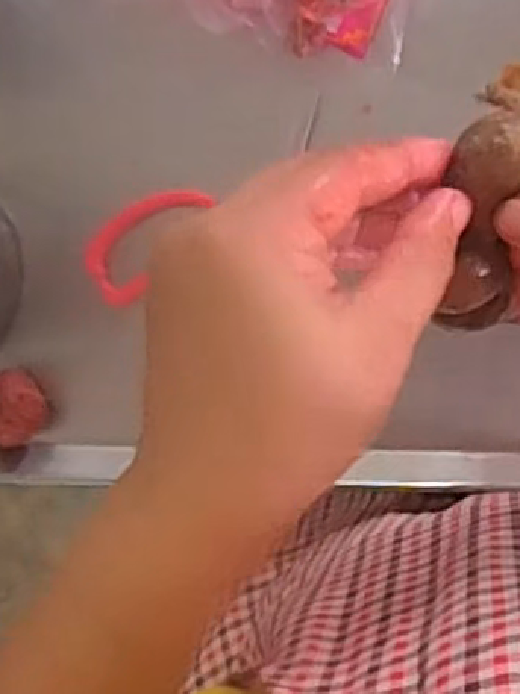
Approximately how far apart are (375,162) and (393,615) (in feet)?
0.487

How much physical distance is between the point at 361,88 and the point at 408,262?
0.695 ft

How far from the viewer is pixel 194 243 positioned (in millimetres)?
241

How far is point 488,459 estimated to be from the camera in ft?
1.425

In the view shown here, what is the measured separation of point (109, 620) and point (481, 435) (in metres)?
0.291

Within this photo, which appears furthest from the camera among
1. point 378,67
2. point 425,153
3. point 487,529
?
point 378,67

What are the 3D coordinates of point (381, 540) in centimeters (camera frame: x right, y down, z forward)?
(4.9, 7.7, 39.0)

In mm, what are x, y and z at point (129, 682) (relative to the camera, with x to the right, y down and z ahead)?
(-35, 90, 264)

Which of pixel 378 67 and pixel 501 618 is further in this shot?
pixel 378 67

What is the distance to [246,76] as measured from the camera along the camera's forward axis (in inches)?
18.11

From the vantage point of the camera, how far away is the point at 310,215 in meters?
0.245

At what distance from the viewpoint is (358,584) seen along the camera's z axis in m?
0.354

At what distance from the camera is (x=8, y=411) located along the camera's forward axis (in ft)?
1.503

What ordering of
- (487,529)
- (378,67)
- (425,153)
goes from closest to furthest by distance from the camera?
(425,153)
(487,529)
(378,67)

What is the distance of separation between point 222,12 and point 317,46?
1.90 inches

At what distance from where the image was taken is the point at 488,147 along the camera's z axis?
274mm

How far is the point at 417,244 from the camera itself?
25.9 cm

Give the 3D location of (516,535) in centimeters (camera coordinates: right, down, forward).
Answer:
(9.0, 6.6, 34.0)

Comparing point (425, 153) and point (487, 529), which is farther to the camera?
point (487, 529)

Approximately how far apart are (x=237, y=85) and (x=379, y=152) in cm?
22.1

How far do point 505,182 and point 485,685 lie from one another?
137mm

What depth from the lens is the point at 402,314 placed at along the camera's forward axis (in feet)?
0.807
